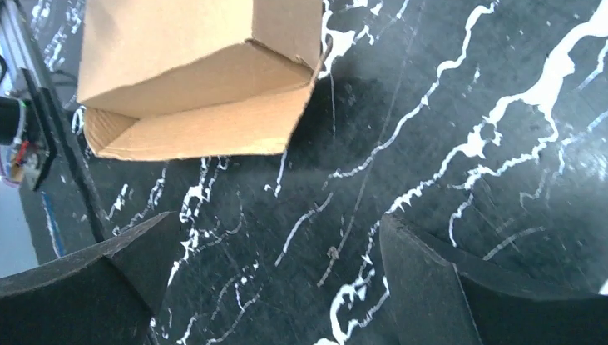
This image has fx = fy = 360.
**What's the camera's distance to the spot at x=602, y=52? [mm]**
The camera is 126 mm from the spot at x=602, y=52.

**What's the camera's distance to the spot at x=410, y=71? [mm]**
The camera is 166 mm from the spot at x=410, y=71.

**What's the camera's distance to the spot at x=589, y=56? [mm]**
The camera is 128 mm from the spot at x=589, y=56.

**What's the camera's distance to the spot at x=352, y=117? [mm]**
The camera is 182 mm from the spot at x=352, y=117.

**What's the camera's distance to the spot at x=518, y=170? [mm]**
The camera is 137 mm from the spot at x=518, y=170.

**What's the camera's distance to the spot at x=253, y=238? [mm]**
The camera is 215 mm from the spot at x=253, y=238.

